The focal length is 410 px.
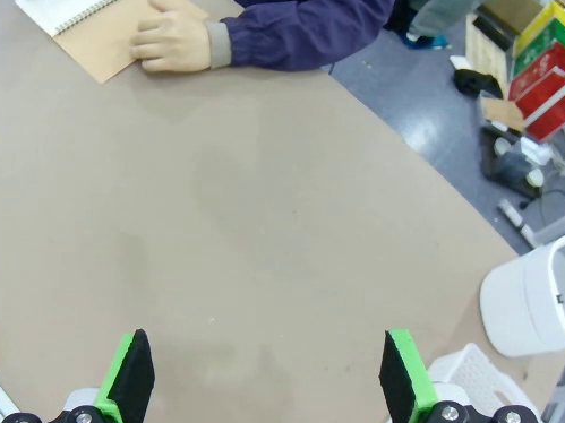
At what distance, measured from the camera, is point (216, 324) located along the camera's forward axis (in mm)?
423

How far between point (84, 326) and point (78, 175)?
0.583 ft

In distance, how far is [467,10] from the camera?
1658mm

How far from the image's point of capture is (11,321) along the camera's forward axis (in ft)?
1.21

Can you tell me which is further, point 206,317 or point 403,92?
point 403,92

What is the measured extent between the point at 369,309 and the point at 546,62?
1.94 m

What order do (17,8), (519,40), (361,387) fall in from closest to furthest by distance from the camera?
(361,387), (17,8), (519,40)

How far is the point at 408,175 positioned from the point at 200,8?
406 mm

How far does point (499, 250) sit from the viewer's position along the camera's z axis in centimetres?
54.2

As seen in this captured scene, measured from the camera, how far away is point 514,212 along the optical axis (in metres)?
1.68

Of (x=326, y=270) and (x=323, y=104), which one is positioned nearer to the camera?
(x=326, y=270)

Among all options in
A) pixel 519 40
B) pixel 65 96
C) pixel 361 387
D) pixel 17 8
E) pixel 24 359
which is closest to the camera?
pixel 24 359

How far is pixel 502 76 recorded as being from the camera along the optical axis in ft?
6.76

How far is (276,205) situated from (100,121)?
0.25 metres

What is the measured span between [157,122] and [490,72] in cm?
215.5

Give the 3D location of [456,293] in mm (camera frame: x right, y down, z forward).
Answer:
(229, 106, 500)

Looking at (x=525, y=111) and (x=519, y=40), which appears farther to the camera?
(x=519, y=40)

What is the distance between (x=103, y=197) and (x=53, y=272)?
0.10 metres

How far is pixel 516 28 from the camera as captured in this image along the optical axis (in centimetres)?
220.1

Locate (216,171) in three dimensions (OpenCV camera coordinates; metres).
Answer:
(-0.079, -0.049, 0.489)

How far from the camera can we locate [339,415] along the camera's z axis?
1.353ft

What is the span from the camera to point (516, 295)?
1.404 ft

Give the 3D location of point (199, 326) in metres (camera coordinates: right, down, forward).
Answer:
(-0.087, 0.121, 0.418)
